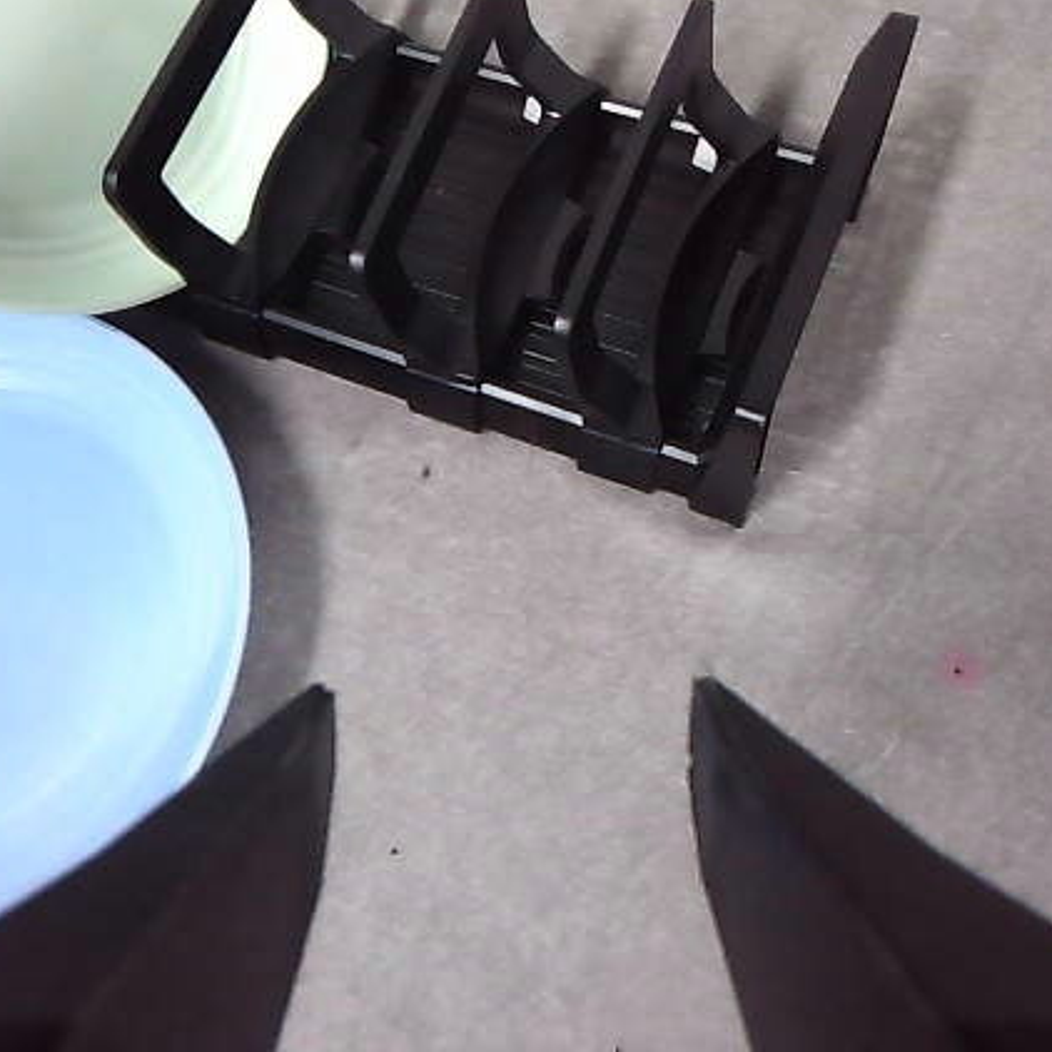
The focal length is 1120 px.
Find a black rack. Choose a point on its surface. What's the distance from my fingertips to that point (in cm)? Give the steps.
Where the fingertips would meet: pixel (514, 720), depth: about 12.3 cm
Black rack: pixel (439, 260), depth: about 32.8 cm
Ahead = object depth - fingertip depth = 32.8 - 12.3 = 20.5 cm
Right of the fingertips: about -2.0 cm
Down from the fingertips: about -8.5 cm
Total distance = sqrt(ahead^2 + right^2 + down^2) = sqrt(20.5^2 + (-2.0)^2 + (-8.5)^2) = 22.3 cm
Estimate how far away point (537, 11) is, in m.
0.39
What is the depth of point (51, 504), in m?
0.34
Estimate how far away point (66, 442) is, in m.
0.35
